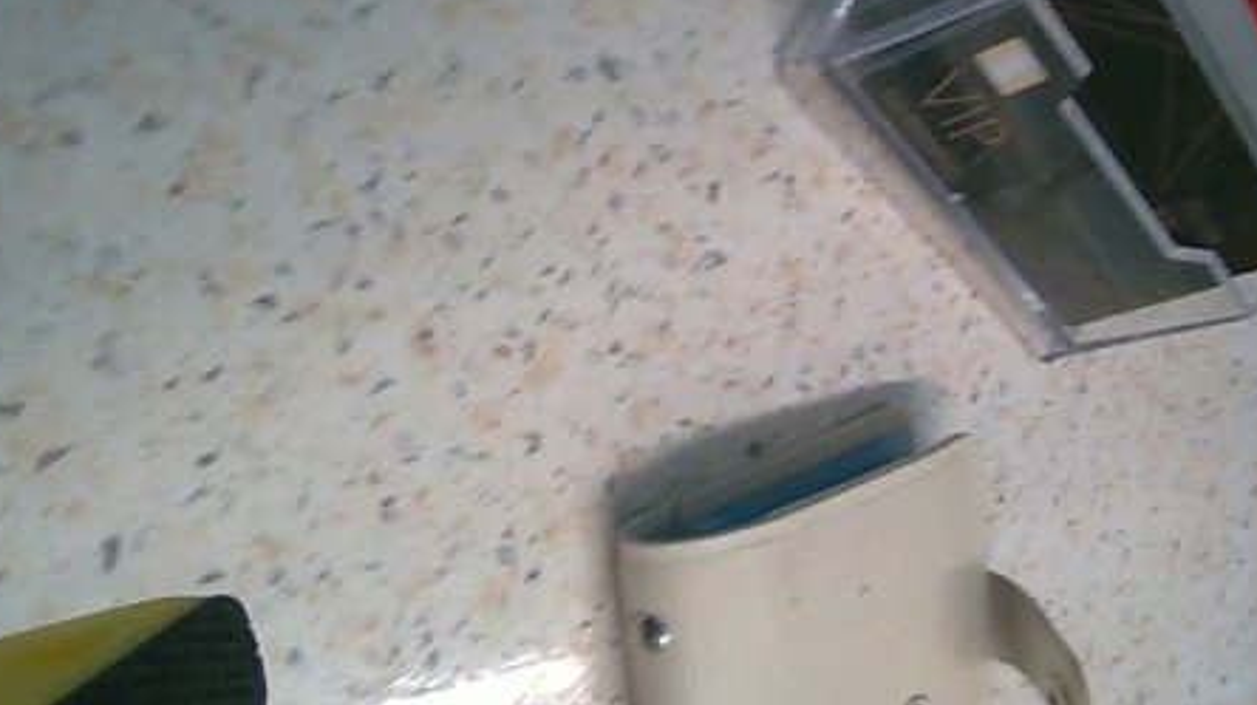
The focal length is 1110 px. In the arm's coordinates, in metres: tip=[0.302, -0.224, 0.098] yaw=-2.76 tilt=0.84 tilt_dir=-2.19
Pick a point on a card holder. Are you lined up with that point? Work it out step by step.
Card holder: at (813, 638)
Where the gripper would land if it went straight down: (377, 467)
Error right in the picture ≈ 0.070 m
Error up in the picture ≈ -0.039 m
Picture right, in the arm's axes = (cos(yaw), sin(yaw)) = (cos(-2.76), sin(-2.76)) = (-0.928, -0.372)
Picture up, in the arm's axes = (-sin(yaw), cos(yaw)) = (0.372, -0.928)
Move = error right * picture right + error up * picture up = 0.070 * (-0.928, -0.372) + (-0.039) * (0.372, -0.928) = (-0.079, 0.010) m
Target = tip + move = (0.302, -0.224) + (-0.079, 0.010) = (0.223, -0.214) m
Length of the move = sqrt((-0.079)^2 + 0.010^2) = 0.080 m
Lined up (within 0.02 m)? 0.080 >= 0.02, so no
